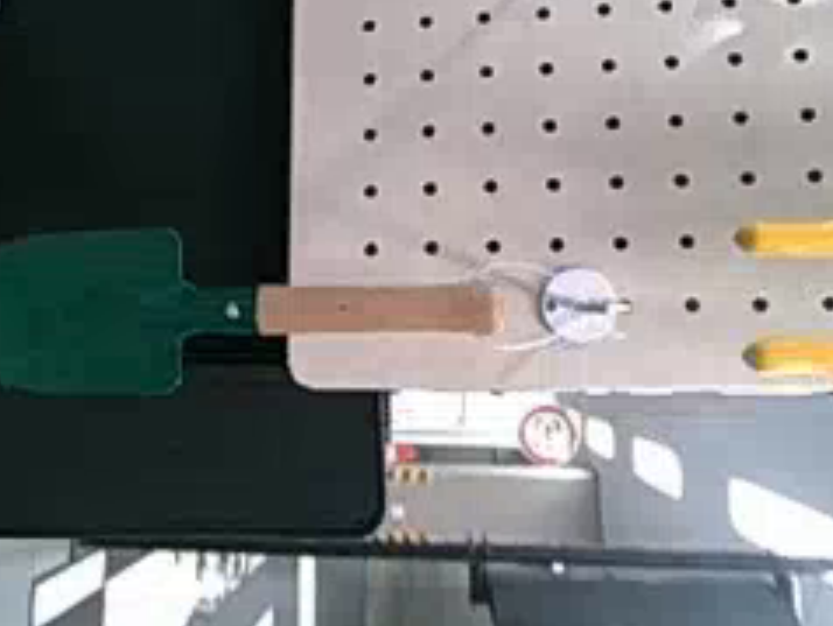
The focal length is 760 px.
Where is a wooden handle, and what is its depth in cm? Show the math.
Location: (460, 309)
Opposite edges: (257, 309), (498, 309)
Span in pixels = 498 - 257 = 241 px
Actual span ≈ 8.7 cm
Depth = focal length * actual span / span in pixels = 760 * 8.7 / 241 = 27.4 cm
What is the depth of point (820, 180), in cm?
34.0
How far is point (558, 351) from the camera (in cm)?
34.4
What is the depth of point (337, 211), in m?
0.37
